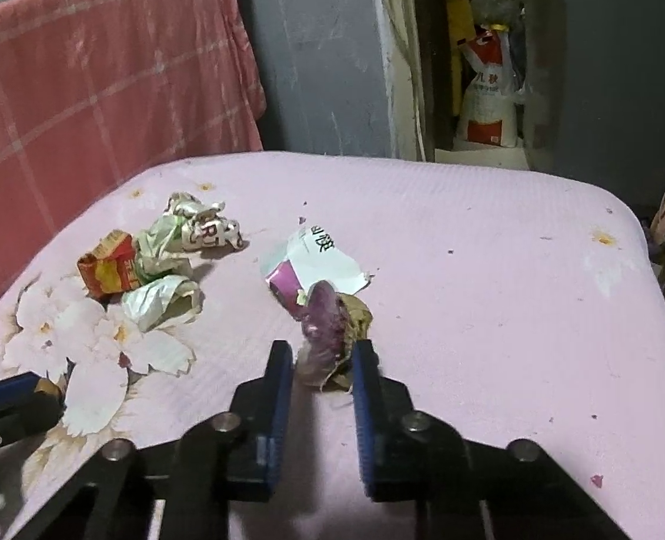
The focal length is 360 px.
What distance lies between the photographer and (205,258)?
21.1cm

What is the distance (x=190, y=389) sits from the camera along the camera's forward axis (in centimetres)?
12.8

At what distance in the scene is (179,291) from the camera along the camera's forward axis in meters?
0.168

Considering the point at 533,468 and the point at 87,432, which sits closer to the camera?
the point at 533,468

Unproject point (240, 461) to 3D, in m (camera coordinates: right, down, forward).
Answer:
(-0.019, 0.042, 0.069)

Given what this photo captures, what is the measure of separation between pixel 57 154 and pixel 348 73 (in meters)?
0.464

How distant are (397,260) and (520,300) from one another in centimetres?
6.4

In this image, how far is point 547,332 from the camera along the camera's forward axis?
4.93 inches

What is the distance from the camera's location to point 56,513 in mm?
43

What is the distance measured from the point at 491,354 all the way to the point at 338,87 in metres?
0.567

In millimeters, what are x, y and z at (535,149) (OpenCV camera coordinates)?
(709, -413, 1065)

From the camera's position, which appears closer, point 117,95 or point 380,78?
point 117,95

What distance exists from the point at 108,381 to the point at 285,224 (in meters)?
0.139

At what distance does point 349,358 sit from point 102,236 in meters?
0.222

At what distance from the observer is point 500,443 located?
98mm

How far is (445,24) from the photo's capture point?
1.057 m

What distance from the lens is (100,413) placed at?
120mm

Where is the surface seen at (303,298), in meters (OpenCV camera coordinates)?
(-0.013, 0.013, 0.162)

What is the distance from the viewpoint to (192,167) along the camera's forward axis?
11.65 inches

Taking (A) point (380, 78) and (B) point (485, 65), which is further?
(B) point (485, 65)

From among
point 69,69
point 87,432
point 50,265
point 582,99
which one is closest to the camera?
point 87,432

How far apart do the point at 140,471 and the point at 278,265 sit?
0.117 metres

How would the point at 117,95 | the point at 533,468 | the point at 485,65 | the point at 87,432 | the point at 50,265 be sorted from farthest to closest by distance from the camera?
the point at 485,65 → the point at 117,95 → the point at 50,265 → the point at 87,432 → the point at 533,468
